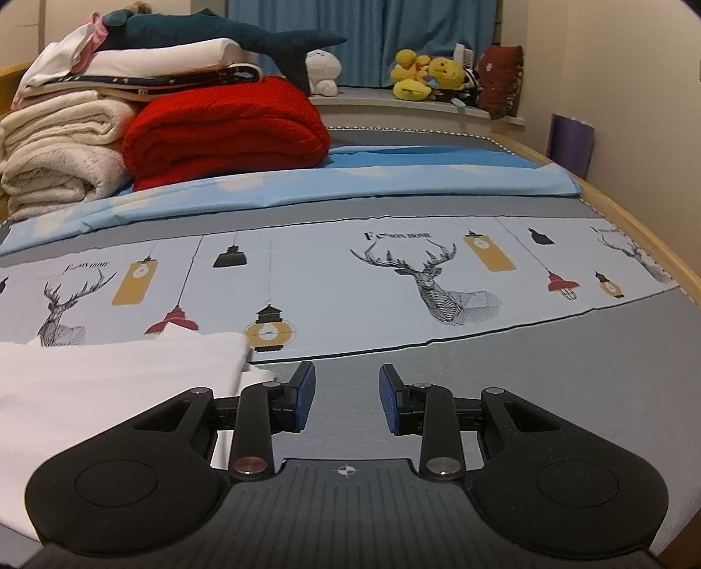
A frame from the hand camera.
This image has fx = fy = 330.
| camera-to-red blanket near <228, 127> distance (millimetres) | 694 |
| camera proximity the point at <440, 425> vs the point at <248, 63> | point at <440, 425> |
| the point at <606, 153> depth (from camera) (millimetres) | 972 |
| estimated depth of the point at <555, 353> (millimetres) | 360 |
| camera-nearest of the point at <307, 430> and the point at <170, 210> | point at <307, 430> |
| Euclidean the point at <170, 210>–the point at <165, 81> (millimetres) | 422 |
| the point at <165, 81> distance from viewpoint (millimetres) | 663 |
